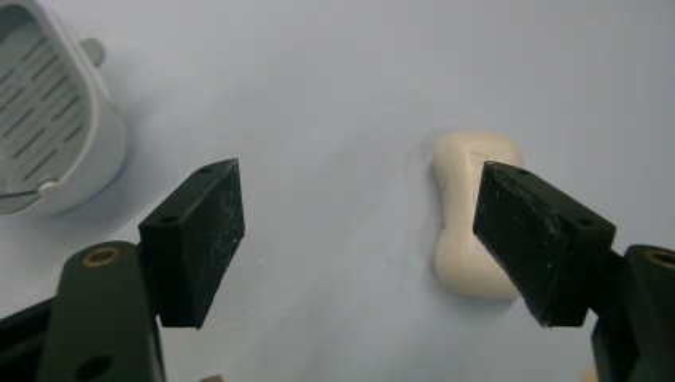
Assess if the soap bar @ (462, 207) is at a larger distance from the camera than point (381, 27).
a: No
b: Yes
a: No
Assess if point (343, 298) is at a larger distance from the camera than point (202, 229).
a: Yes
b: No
a: Yes
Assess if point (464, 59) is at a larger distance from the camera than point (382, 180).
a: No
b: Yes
b: Yes
